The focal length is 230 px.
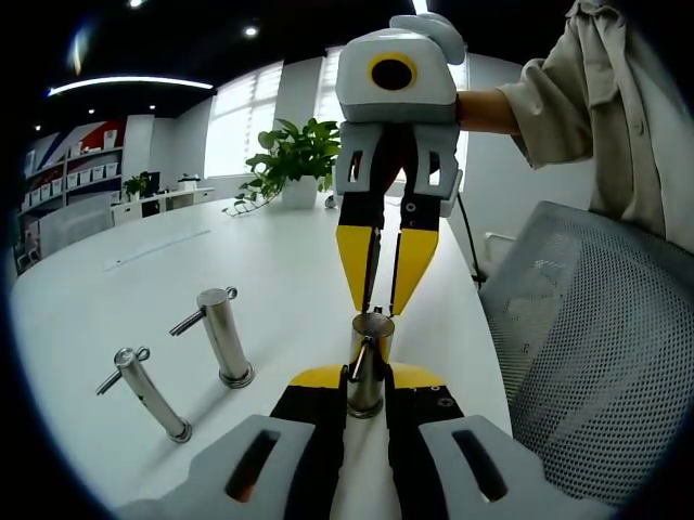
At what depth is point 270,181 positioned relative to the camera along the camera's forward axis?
0.71 metres

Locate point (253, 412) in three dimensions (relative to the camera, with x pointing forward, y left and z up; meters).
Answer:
(0.105, 0.065, -0.089)

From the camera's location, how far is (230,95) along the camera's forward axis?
103.68 inches

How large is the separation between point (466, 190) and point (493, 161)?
437 millimetres

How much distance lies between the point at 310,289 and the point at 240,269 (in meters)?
0.12

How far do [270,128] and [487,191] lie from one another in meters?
2.84

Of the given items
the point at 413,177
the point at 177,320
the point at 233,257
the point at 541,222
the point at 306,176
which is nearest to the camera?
the point at 413,177

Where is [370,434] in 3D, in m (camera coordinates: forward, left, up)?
(0.103, -0.005, -0.096)

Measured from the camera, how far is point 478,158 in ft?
6.29

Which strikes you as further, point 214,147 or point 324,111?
point 214,147

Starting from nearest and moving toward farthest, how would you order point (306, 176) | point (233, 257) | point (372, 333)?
point (372, 333) → point (233, 257) → point (306, 176)

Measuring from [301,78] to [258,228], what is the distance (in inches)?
113.60

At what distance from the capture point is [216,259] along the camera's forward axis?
0.31 metres

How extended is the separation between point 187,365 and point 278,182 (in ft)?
2.35

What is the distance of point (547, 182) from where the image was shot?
1.70 m

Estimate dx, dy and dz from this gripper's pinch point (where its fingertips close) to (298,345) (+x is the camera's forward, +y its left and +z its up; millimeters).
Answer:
(55, 54, -6)

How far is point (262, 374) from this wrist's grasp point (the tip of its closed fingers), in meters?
0.08

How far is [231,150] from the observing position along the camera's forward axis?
2.91m

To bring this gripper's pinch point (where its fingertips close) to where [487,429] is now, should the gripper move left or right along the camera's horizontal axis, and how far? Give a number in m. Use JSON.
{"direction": "right", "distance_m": 0.034}

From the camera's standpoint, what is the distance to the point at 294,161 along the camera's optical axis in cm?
71.8

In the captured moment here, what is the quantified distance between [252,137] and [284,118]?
2.285 ft

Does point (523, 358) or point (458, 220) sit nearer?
point (523, 358)

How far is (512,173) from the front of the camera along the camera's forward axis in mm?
1830

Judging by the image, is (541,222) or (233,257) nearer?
(541,222)

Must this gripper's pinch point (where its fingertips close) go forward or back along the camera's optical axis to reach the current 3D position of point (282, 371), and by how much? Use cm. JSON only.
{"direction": "forward", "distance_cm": 2.7}

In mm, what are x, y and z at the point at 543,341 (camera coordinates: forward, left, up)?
(160, -176, -75)

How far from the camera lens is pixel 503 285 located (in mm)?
250
